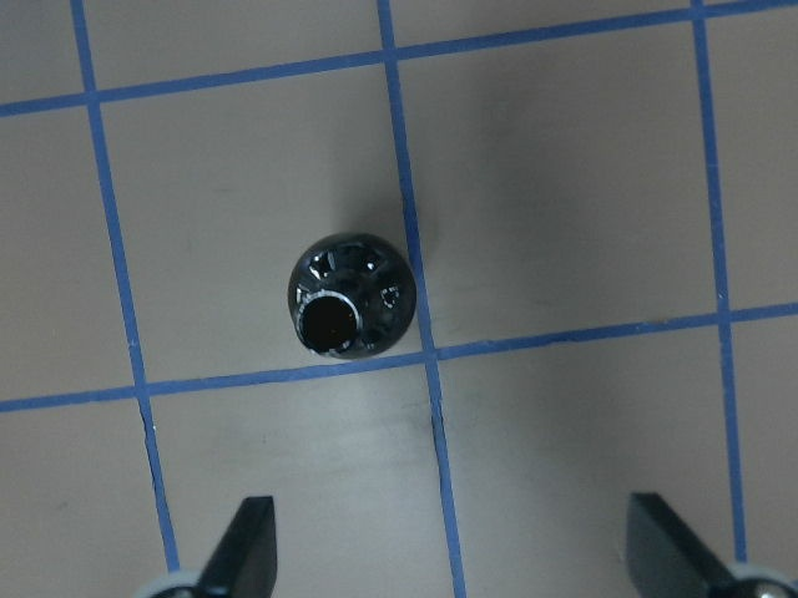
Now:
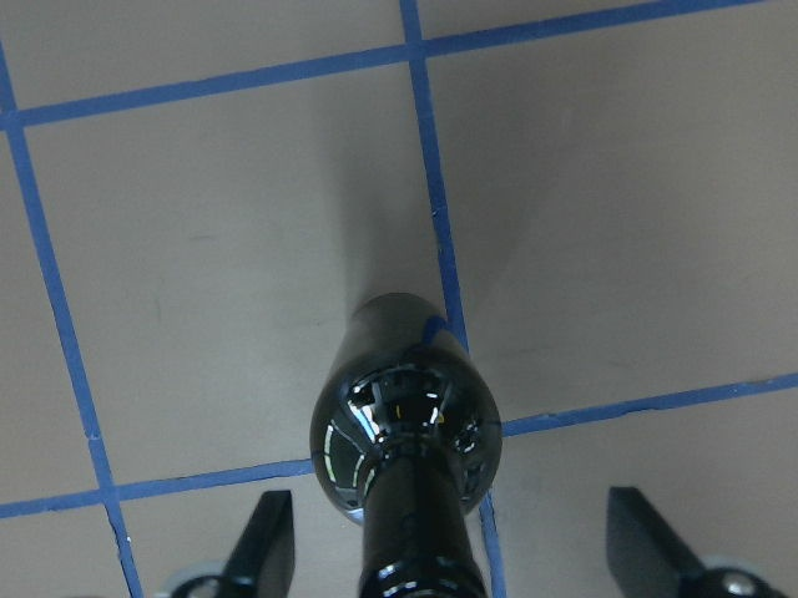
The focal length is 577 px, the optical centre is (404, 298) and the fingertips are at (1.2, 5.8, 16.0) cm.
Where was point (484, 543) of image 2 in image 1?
[434, 446]
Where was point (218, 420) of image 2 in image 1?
[230, 333]
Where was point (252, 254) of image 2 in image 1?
[261, 204]
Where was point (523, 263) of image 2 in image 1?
[468, 219]
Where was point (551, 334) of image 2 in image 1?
[490, 276]
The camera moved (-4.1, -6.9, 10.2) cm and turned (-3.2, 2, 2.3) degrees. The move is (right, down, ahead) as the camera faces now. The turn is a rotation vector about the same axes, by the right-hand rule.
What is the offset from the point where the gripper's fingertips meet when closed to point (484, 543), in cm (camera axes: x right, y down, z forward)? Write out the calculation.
Match in image 1: (434, 446)
Lens distortion: small
Corrected for the turn = (434, 446) rotated by (3.2, -2, -2.3) degrees = (419, 411)
Shift in y = 411 - 543 = -132 px
Pixels from centre = 411 - 298 = 113 px
Depth = (focal length * move down - pixels from centre * move ahead) / shift = (577 * (-6.9) - 113 * 10.2) / (-132) = (-3981.3 - 1152.6) / (-132) = -5133.9 / (-132) = 38.9 cm
Right of the camera = (x - centre x) * depth / focal length = (484 - 404) * 38.9 / 577 = 5.4 cm
Down from the camera = (y - centre y) * depth / focal length = (543 - 298) * 38.9 / 577 = 16.5 cm
Offset = (right, down, depth) - fingertips = (5.4, 16.5, 38.9) - (1.2, 5.8, 16.0) = (4.2, 10.7, 22.9) cm
Between the fingers? no
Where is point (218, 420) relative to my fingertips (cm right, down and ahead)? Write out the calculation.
Match in image 1: (230, 333)
Lens distortion: small
Corrected for the turn = (230, 333) rotated by (3.2, -2, -2.3) degrees = (209, 308)
Shift in y = 308 - 420 = -112 px
Pixels from centre = 308 - 298 = 10 px
Depth = (focal length * move down - pixels from centre * move ahead) / shift = (577 * (-6.9) - 10 * 10.2) / (-112) = (-3981.3 - 102) / (-112) = -4083.3 / (-112) = 36.5 cm
Right of the camera = (x - centre x) * depth / focal length = (218 - 404) * 36.5 / 577 = -11.8 cm
Down from the camera = (y - centre y) * depth / focal length = (420 - 298) * 36.5 / 577 = 7.7 cm
Offset = (right, down, depth) - fingertips = (-11.8, 7.7, 36.5) - (1.2, 5.8, 16.0) = (-13.0, 1.9, 20.5) cm
Between the fingers? no
